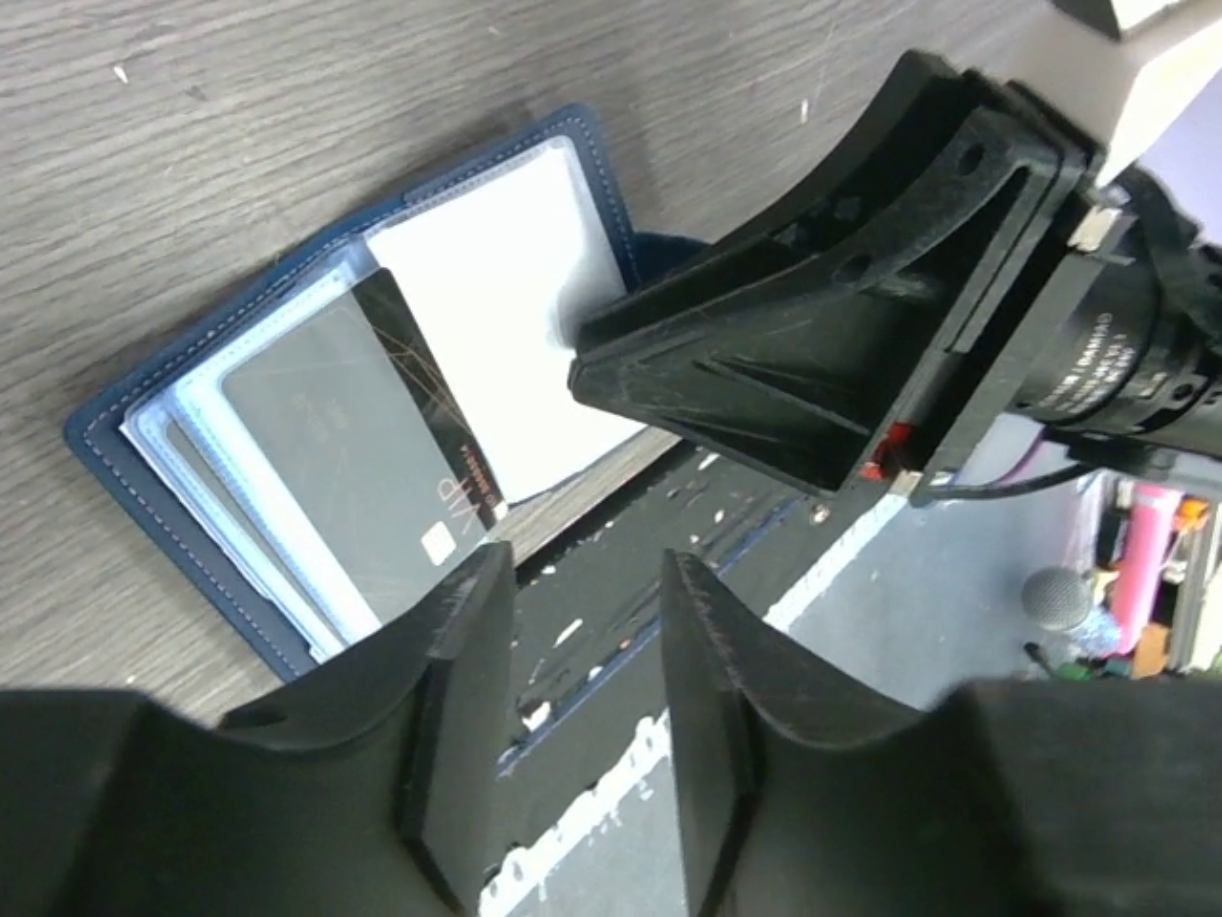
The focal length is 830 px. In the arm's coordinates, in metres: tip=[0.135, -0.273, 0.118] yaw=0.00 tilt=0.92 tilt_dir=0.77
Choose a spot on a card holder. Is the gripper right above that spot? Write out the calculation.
Card holder: at (251, 606)
Spot straight below the gripper: (337, 459)
Gap right in the picture ≈ -0.025 m
Gap up in the picture ≈ -0.036 m
Picture right, in the arm's axes = (cos(yaw), sin(yaw)) = (cos(0.00), sin(0.00)) = (1.000, 0.000)
Picture up, in the arm's axes = (-sin(yaw), cos(yaw)) = (0.000, 1.000)
Move = gap right × picture right + gap up × picture up = -0.025 × (1.000, 0.000) + (-0.036) × (0.000, 1.000) = (-0.025, -0.036) m
Goal = tip + move = (0.135, -0.273) + (-0.025, -0.036) = (0.110, -0.309) m
Distance to move = √((-0.025)² + (-0.036)²) = 0.044 m
Lined up (within 0.02 m)? 0.044 ≥ 0.02, so no
